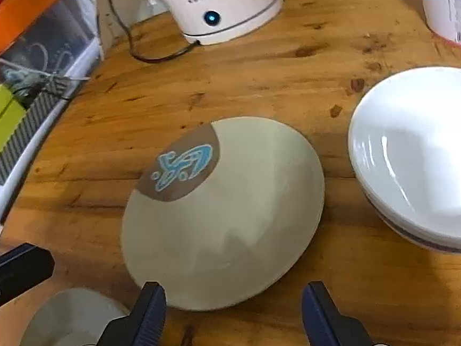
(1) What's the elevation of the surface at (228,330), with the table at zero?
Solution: Approx. 0.0 cm
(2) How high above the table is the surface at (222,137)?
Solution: Approx. 1.5 cm
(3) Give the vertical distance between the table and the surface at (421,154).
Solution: Approx. 3.5 cm
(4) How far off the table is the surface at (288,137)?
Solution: Approx. 1.8 cm
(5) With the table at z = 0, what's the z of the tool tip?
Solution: Approx. 6.4 cm
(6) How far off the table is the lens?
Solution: Approx. 18.3 cm
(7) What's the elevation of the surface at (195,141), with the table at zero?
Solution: Approx. 1.7 cm
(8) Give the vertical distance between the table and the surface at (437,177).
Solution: Approx. 2.4 cm
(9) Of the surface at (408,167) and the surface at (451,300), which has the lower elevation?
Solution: The surface at (451,300)
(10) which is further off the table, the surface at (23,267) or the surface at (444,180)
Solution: The surface at (23,267)
